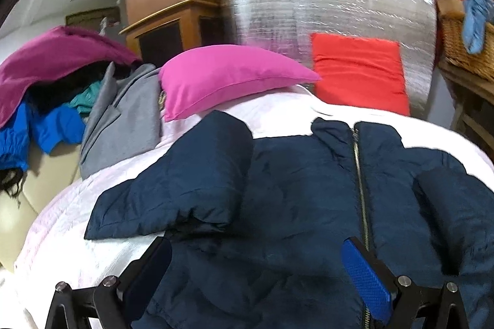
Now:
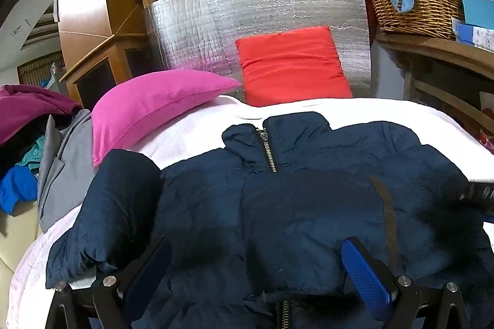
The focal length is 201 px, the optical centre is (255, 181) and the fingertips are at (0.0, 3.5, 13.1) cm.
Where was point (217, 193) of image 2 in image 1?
[308, 177]
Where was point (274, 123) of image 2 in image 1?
[364, 128]
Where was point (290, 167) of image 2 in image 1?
[372, 169]
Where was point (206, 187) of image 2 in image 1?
[298, 169]
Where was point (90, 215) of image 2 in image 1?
[199, 172]
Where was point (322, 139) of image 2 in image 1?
[397, 152]
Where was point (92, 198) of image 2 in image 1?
[197, 155]
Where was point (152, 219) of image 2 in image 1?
[244, 188]
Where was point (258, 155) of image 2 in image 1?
[348, 151]
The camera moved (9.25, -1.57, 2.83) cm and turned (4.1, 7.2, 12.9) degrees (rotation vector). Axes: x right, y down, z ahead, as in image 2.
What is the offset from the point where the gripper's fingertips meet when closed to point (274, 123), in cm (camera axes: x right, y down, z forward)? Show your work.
Match in image 1: (364, 128)
Lens distortion: too large to triangulate
Depth ≈ 28.7 cm
Right of the camera ≈ 2.9 cm
Down from the camera ≈ -8.5 cm
Offset = (right, down, depth) - fingertips = (2.9, -8.5, 28.7) - (0.0, 3.5, 13.1) = (2.9, -12.0, 15.6) cm
Between the fingers? no
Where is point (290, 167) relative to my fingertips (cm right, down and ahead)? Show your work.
Match in image 1: (372, 169)
Lens distortion: too large to triangulate
Depth ≈ 26.4 cm
Right of the camera = (x - centre x) · depth / focal length = (290 - 255) · 26.4 / 201 = 4.6 cm
Down from the camera = (y - centre y) · depth / focal length = (167 - 181) · 26.4 / 201 = -1.8 cm
Offset = (right, down, depth) - fingertips = (4.6, -1.8, 26.4) - (0.0, 3.5, 13.1) = (4.6, -5.3, 13.3) cm
Between the fingers? no
